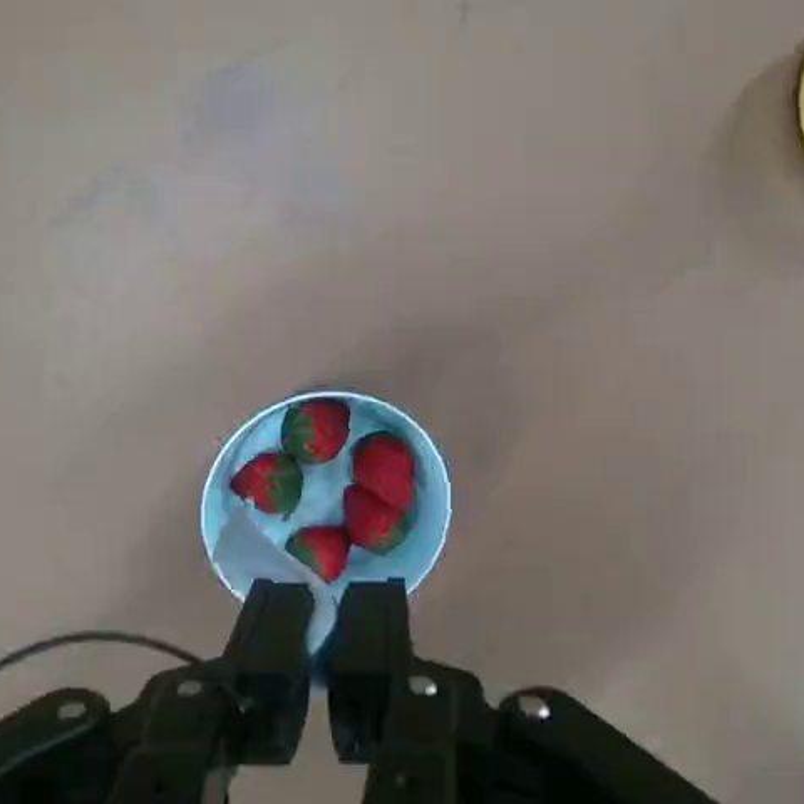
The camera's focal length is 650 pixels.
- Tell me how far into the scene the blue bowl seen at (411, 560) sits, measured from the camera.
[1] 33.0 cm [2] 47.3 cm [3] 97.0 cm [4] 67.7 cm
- 1
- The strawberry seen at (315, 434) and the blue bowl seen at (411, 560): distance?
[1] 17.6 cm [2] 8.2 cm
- 2
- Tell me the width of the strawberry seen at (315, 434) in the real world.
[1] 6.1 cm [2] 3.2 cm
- 2
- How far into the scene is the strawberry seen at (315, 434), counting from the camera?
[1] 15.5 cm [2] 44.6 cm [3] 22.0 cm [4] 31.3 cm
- 4
